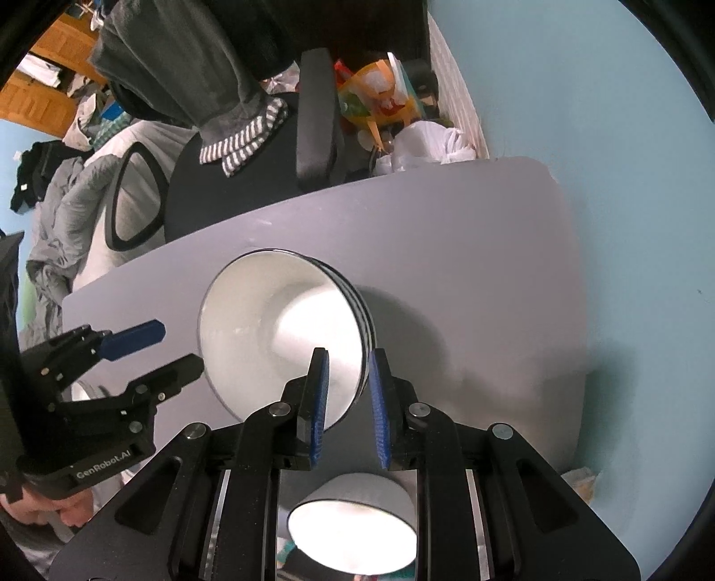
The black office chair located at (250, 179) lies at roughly fifty-three centimetres from the camera.
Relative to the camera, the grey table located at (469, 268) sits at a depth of twenty centimetres.
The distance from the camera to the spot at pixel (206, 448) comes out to six centimetres.
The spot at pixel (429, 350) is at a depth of twenty-one centimetres.
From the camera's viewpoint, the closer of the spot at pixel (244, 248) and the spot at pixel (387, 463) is the spot at pixel (387, 463).
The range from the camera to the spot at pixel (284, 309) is nineteen centimetres.
